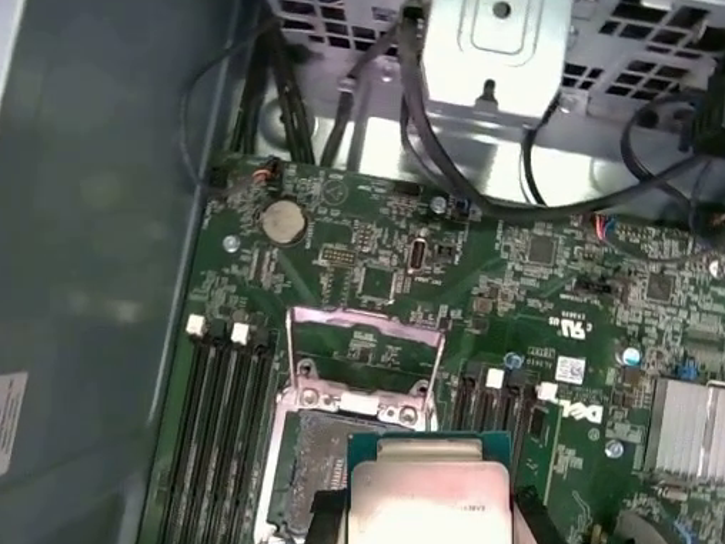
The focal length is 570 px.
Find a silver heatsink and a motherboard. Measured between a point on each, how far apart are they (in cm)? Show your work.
Silver heatsink: pixel (705, 427), depth ≈ 25.3 cm
Motherboard: pixel (651, 384), depth ≈ 26.5 cm
Gap across the image ≈ 2.6 cm
Depth gap = 26.5 - 25.3 = 1.2 cm
Distance = sqrt(gap across the image^2 + depth gap^2) = sqrt(2.6^2 + 1.2^2) = 2.9 cm
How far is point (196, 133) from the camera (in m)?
0.25
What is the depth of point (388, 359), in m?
0.27
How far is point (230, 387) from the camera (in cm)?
26.5
